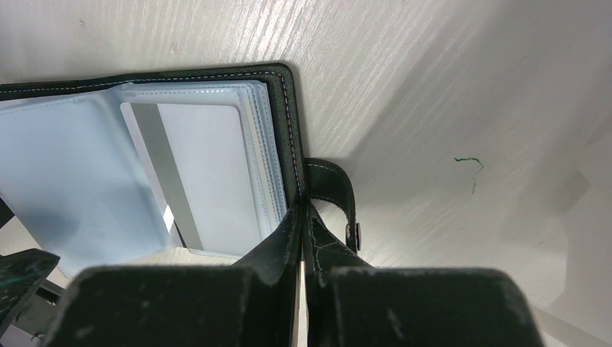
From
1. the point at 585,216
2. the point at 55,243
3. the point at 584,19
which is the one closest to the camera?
the point at 584,19

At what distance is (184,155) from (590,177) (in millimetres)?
157

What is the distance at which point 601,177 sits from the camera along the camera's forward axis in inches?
4.24

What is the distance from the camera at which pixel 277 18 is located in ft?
0.36

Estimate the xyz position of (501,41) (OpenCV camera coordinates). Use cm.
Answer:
(6.0, -4.1, 9.4)

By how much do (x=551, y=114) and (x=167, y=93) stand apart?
139 millimetres

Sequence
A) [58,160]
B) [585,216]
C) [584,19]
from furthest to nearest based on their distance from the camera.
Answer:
[58,160]
[585,216]
[584,19]

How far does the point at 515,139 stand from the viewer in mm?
109

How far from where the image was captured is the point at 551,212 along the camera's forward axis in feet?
0.39

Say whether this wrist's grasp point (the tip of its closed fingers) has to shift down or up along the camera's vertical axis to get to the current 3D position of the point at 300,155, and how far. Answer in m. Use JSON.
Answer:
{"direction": "up", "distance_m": 0.025}

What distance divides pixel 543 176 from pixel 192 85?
0.14 metres

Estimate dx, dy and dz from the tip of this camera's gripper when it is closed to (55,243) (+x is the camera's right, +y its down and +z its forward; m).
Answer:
(-0.128, 0.019, 0.012)

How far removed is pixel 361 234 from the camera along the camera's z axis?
153 mm

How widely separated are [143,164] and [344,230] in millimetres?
101

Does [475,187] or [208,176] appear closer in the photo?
[475,187]

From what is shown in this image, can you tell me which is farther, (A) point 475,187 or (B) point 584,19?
(A) point 475,187

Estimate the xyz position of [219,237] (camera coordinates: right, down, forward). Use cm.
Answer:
(-4.5, 3.3, 16.4)

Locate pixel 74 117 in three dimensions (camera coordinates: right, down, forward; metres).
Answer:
(-0.099, -0.025, 0.133)

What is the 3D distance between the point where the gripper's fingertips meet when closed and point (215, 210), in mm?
43

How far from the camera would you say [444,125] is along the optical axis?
0.371 feet

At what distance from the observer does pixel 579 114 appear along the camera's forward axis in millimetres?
99

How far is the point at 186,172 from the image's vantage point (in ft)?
0.47

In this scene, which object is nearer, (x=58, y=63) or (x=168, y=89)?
(x=168, y=89)

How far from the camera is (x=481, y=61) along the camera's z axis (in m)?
0.10

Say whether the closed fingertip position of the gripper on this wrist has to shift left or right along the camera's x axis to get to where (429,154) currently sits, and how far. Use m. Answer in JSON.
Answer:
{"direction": "right", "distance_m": 0.050}

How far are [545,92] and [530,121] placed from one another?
1.0 centimetres
